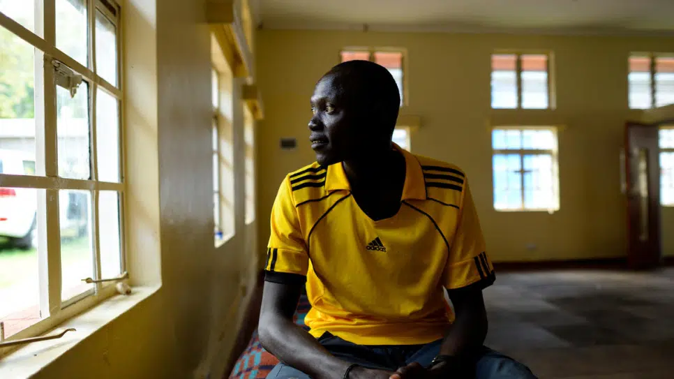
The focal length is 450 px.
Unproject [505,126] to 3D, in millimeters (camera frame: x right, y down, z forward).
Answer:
(2570, -958, 6840)

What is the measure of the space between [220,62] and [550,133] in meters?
5.78

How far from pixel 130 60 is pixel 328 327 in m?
1.09

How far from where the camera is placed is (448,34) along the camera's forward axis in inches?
269

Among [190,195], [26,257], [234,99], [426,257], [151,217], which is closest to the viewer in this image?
[26,257]

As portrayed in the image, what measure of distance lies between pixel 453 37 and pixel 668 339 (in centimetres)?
495

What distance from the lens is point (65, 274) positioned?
117 cm

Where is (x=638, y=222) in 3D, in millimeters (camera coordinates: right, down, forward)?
(4500, 489, 6688)

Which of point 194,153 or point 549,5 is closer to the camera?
point 194,153

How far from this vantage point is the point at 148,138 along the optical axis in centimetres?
151

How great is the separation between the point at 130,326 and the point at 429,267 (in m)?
0.85

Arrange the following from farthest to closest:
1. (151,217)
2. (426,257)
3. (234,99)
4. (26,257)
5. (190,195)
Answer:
(234,99), (190,195), (151,217), (426,257), (26,257)

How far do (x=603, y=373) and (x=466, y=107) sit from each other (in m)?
4.80

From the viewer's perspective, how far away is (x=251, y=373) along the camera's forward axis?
68.7 inches

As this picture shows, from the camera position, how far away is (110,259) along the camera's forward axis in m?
1.45

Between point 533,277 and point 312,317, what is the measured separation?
5357mm

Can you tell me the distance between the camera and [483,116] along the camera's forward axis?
6.89 metres

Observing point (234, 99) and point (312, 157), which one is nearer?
point (234, 99)

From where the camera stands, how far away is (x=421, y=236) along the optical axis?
125cm

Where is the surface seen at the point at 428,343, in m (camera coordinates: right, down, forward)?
(0.25, 0.43, 1.25)

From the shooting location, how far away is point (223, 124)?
3.50m

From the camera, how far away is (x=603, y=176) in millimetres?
7098

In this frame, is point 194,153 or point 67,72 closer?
point 67,72
